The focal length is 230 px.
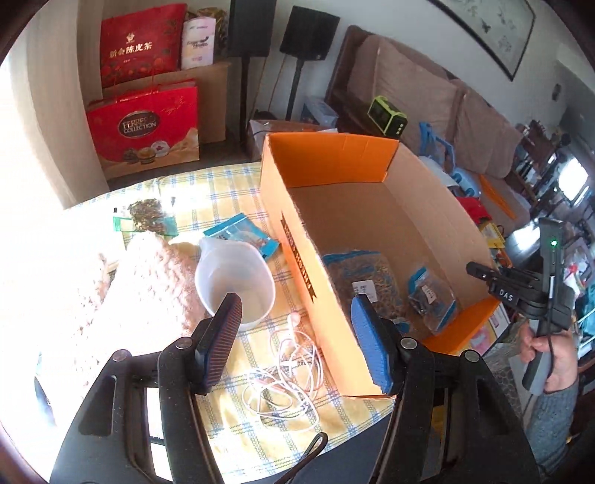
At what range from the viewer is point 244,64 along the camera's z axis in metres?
0.619

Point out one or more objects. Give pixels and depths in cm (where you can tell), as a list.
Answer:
- pink knitted cloth (123, 293): 17.1 cm
- white earphone cable (286, 368)
- checked tablecloth (238, 408): 16.4 cm
- green-edged herb bag (149, 216): 25.5 cm
- open cardboard box (297, 238): 20.6 cm
- white scoop (234, 282): 23.2 cm

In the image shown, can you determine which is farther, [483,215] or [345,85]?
[345,85]

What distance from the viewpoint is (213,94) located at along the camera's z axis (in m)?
0.536

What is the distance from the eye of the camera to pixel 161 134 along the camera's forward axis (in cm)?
48.9

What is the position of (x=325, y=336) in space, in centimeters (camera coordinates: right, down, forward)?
(2.7, 8.7, 19.5)

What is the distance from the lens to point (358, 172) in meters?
0.367

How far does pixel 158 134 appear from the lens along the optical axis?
48.5 cm

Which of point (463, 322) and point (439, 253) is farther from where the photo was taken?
point (439, 253)

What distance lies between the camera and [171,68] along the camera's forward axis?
416 millimetres

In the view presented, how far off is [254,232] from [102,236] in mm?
215

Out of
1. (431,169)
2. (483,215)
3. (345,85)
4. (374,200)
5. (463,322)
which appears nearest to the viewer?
(463,322)

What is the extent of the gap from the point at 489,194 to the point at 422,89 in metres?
0.795

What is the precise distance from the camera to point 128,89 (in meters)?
0.378

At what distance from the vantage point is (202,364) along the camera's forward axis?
6.5 cm

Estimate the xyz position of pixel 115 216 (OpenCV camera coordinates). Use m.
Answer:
(-0.220, -0.029, 0.218)

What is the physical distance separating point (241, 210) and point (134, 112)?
0.431 meters

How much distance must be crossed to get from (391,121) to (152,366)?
0.720 m
